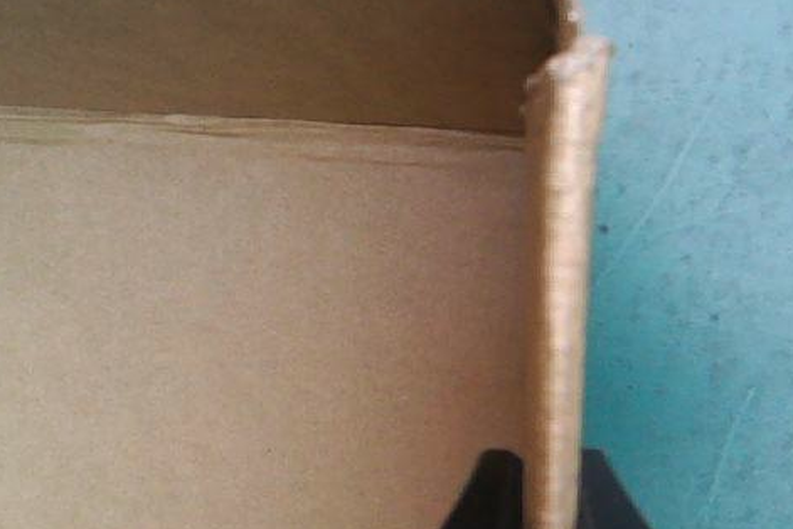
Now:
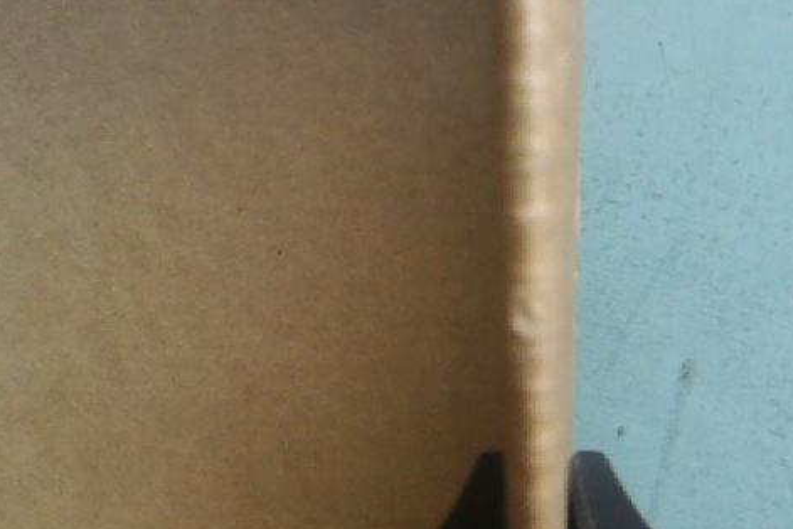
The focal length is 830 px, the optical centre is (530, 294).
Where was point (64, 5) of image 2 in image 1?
out of view
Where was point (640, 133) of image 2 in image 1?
out of view
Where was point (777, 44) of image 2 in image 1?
out of view
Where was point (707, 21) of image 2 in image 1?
out of view
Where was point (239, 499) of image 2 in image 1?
out of view
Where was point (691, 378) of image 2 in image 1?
out of view
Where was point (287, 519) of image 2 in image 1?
out of view
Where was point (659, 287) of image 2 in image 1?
out of view
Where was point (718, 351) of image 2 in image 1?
out of view
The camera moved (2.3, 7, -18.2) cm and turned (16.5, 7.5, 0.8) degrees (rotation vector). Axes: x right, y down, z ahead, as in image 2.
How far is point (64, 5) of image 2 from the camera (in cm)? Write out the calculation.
In image 1: out of view, so can't triangulate
Estimated depth ≈ 16.1 cm
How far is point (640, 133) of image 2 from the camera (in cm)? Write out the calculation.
In image 1: out of view, so can't triangulate
Estimated depth ≈ 36.6 cm
